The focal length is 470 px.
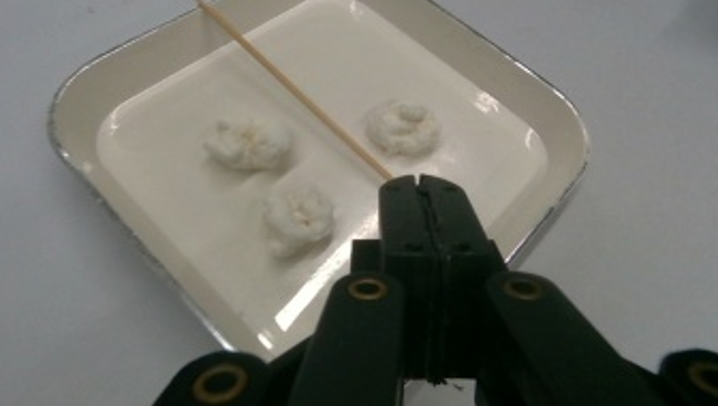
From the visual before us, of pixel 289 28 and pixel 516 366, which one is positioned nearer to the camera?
pixel 516 366

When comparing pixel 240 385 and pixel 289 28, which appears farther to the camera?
pixel 289 28

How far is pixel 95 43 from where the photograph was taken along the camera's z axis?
0.623ft

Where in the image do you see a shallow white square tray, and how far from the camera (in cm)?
(75, 114), 15.7 cm

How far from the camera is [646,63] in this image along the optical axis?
0.223 metres

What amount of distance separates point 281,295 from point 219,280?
0.066 feet

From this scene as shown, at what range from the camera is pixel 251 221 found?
0.519 feet

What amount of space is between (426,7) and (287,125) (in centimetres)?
8.1

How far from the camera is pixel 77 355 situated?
136 mm

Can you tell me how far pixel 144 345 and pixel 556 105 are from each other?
168mm

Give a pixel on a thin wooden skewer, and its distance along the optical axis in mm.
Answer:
(304,101), 184 mm

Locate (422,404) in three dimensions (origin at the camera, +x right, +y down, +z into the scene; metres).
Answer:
(0.019, 0.060, 0.139)

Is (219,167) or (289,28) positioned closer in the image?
(219,167)

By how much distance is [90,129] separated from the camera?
0.164 meters

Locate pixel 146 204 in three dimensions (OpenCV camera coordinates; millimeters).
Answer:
(-72, 0, 157)

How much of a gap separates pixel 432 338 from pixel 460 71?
0.487 ft

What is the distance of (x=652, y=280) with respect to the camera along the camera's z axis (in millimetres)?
167

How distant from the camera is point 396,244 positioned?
0.081 metres

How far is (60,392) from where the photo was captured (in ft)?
0.429
